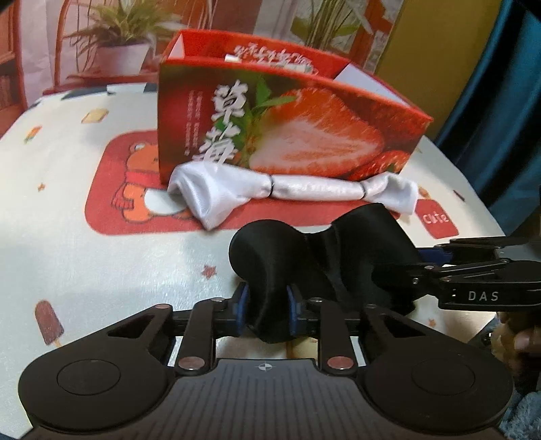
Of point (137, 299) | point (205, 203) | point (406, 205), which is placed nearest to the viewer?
point (137, 299)

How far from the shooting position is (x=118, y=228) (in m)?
0.19

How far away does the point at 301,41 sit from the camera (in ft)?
1.70

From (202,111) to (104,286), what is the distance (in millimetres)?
156

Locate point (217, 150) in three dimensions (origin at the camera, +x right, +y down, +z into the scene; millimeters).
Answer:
(-44, -68, 220)

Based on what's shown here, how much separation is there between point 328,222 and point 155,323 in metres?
0.21

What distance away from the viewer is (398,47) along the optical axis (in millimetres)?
523

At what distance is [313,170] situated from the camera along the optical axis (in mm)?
263

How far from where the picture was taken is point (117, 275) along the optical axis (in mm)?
164

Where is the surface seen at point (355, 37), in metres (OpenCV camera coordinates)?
(0.245, -0.514, 0.517)

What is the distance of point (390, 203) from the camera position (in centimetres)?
28.5

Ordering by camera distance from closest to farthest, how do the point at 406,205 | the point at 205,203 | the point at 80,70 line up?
the point at 205,203 → the point at 406,205 → the point at 80,70

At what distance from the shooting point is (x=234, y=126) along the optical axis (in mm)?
205

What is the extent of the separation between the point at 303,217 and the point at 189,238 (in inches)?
4.37

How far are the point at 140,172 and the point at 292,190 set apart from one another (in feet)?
0.52

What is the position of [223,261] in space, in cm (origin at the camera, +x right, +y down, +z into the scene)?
(-3.3, 2.8, 19.6)

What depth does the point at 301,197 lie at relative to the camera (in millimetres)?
253

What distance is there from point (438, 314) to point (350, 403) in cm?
23.5

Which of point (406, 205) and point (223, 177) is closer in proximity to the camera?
point (223, 177)

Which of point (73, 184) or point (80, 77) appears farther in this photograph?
point (80, 77)

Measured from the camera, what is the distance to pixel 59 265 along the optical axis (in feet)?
0.50

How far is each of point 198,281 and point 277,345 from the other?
0.239 feet

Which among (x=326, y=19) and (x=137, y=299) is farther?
(x=326, y=19)
